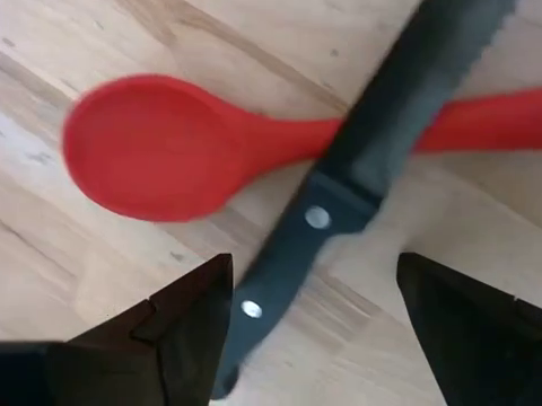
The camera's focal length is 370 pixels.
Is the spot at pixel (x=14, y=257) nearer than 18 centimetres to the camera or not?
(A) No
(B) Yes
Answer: (B)
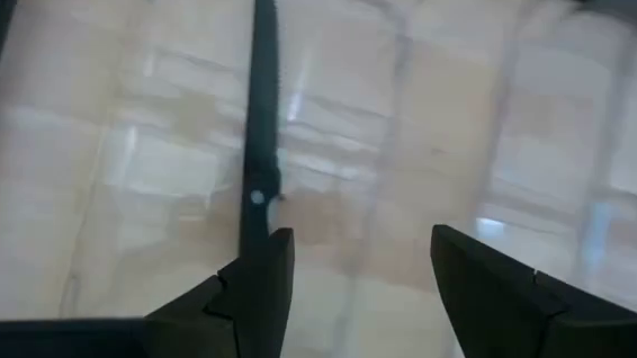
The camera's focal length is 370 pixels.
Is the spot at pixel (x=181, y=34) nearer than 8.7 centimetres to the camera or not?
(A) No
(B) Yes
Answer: (A)
